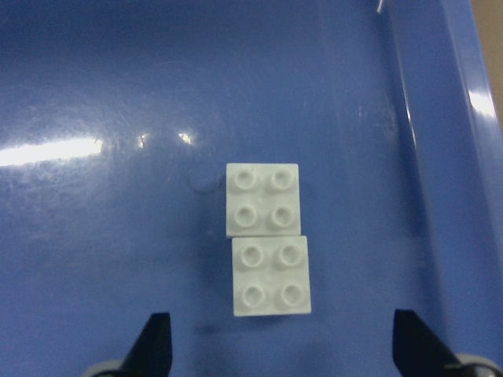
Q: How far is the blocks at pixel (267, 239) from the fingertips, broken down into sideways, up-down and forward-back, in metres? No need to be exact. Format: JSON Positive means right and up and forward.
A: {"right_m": -0.01, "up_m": 0.04, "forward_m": 0.00}
